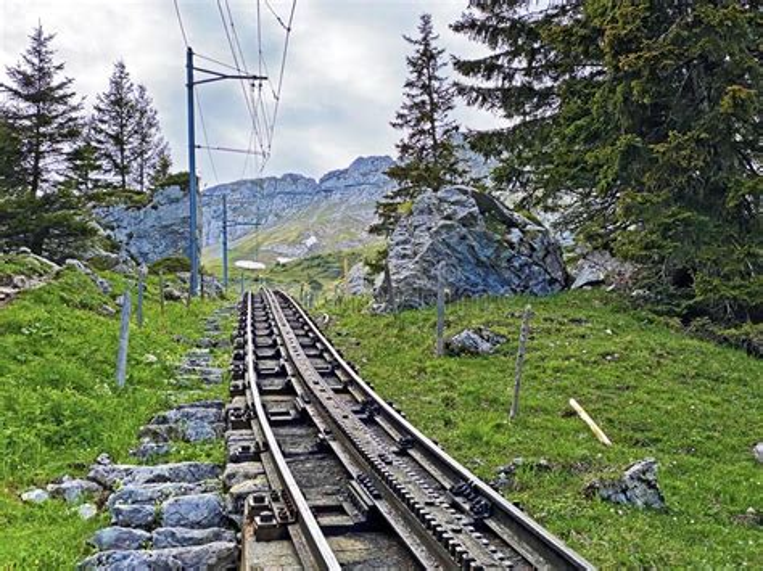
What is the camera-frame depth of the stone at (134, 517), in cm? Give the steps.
Edges: (111, 515), (156, 515)
Real span parallel to the image plane ≈ 37.3 cm
Apparent span = 156 - 111 = 45 px
Focal length ≈ 670 px
Distance = focal length × real span / apparent span = 670 × 37.3 / 45 = 555.4 cm
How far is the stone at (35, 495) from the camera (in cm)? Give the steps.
Edges: (20, 496), (50, 496)
Real span parallel to the image plane ≈ 28.5 cm
Apparent span = 50 - 20 = 30 px
Distance = focal length × real span / apparent span = 670 × 28.5 / 30 = 636.5 cm
